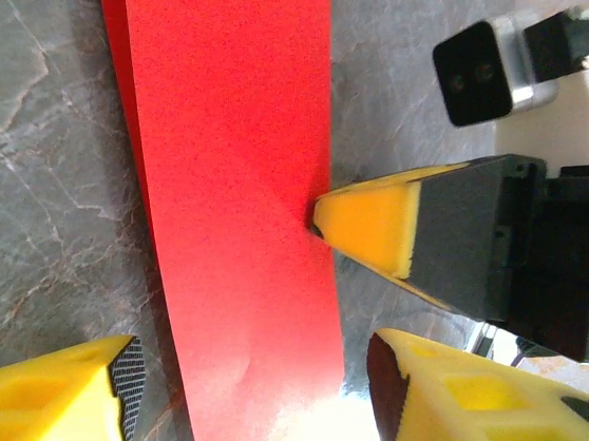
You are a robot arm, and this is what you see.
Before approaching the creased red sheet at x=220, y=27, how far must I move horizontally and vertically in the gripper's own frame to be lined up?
1.0cm left and 6.4cm up
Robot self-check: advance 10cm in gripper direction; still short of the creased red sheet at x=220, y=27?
nope
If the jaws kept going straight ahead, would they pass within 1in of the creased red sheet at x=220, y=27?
nope
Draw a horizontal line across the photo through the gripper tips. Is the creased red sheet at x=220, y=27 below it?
nope
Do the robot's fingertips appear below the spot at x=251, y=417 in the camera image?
nope
